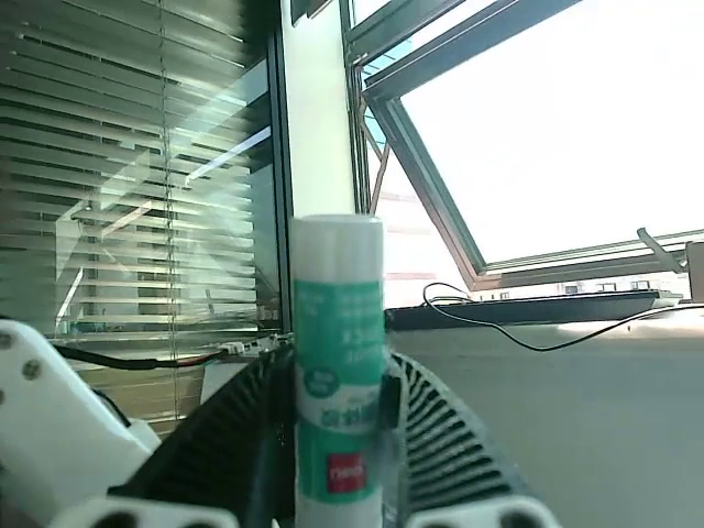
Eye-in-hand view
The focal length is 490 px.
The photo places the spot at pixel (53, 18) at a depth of 653 mm.
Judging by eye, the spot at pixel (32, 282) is 600 mm from the camera.
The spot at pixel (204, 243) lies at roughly 747 mm from the camera.
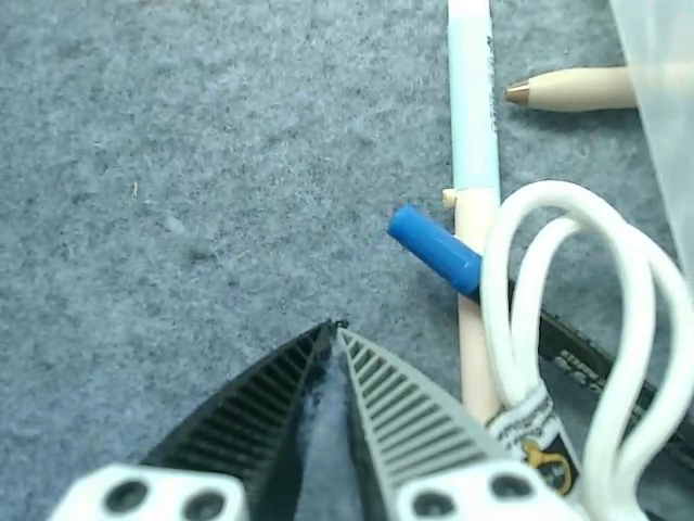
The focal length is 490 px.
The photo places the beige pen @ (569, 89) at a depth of 132 mm.
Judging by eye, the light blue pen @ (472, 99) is 130 mm from the camera.
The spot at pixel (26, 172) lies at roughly 163 mm from the camera.
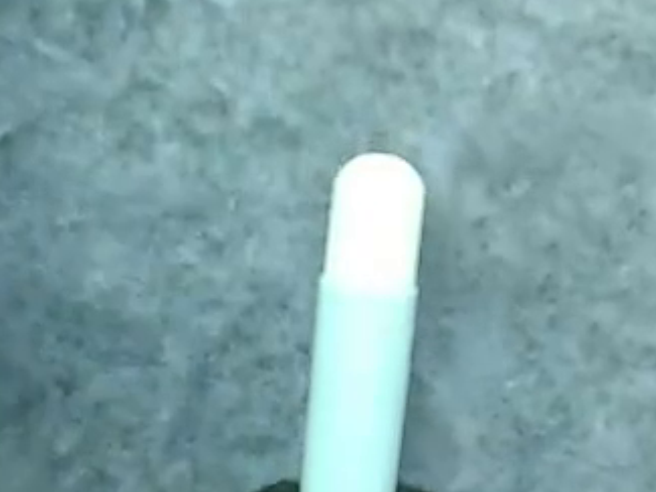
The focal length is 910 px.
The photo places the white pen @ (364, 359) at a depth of 113 mm.
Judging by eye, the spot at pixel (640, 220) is 124 mm from the camera.
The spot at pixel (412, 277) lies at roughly 114 mm from the camera.
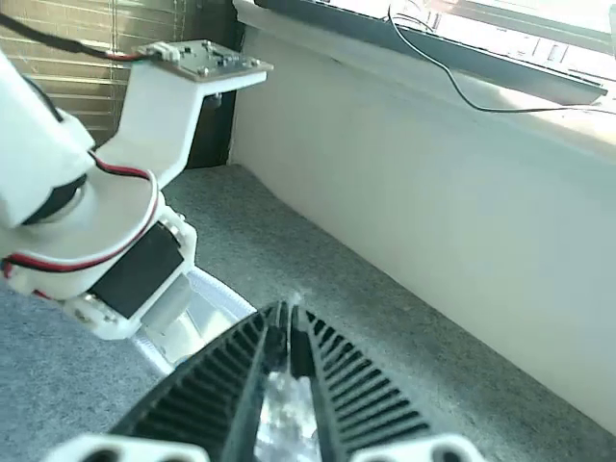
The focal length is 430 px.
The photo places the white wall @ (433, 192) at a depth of 515 mm.
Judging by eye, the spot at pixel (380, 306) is 529 mm from the camera.
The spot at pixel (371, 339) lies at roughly 476 mm from the camera.
